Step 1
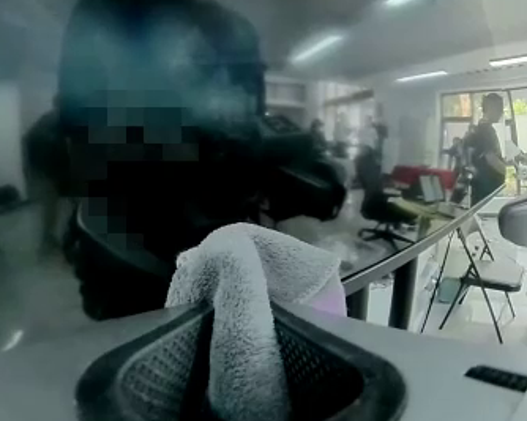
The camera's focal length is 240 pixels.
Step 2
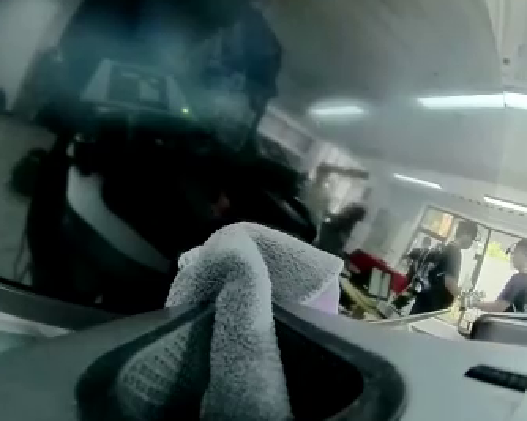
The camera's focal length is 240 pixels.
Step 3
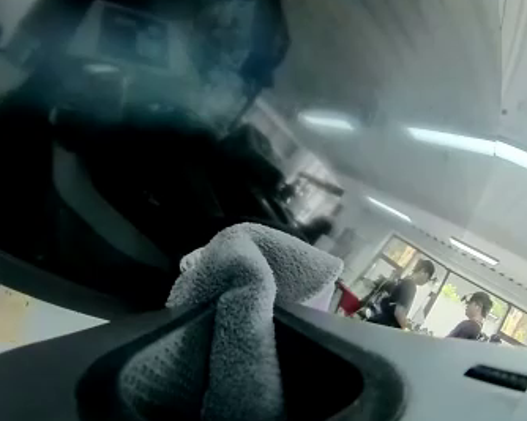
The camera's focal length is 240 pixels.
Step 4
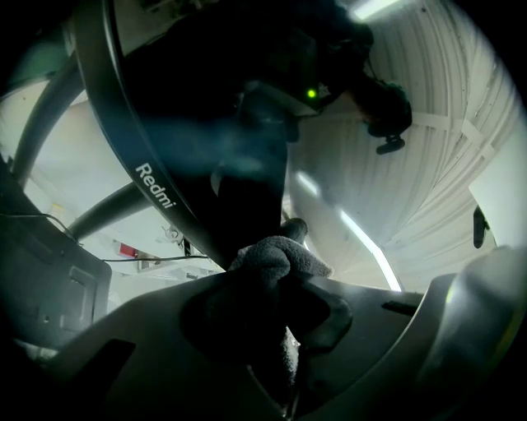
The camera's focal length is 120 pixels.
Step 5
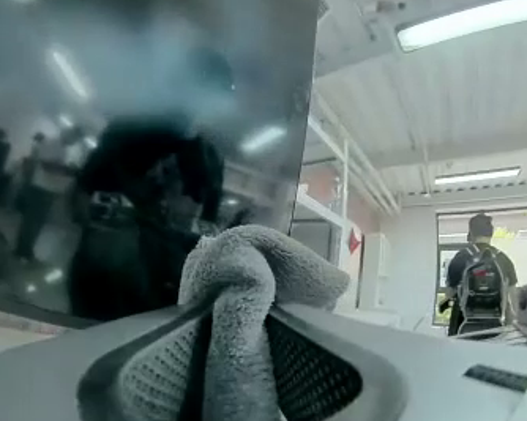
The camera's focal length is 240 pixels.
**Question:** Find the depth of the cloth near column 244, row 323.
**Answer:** 9.9 centimetres

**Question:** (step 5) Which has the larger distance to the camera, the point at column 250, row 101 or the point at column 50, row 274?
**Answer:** The point at column 250, row 101

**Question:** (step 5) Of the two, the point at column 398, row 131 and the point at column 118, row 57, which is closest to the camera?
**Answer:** The point at column 118, row 57

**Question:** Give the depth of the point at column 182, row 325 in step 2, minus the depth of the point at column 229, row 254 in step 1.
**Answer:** -2.7 centimetres

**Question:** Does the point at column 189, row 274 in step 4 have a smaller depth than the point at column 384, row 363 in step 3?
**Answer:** No

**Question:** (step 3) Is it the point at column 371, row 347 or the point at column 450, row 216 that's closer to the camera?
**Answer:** The point at column 371, row 347

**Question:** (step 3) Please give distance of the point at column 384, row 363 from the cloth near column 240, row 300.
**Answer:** 6.2 centimetres

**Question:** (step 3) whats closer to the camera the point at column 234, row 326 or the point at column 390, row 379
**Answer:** The point at column 390, row 379

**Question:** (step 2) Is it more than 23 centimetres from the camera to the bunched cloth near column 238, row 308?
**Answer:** No

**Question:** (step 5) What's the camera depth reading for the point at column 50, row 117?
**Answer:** 17.4 centimetres

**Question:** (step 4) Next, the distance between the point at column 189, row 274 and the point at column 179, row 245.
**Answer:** 50.4 centimetres

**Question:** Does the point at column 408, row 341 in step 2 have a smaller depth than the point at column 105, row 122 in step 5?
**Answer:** Yes

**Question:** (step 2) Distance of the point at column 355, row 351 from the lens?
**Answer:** 7.1 centimetres

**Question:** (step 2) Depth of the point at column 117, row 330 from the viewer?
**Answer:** 7.3 centimetres

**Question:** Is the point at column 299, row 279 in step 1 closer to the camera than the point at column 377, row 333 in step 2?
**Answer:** No

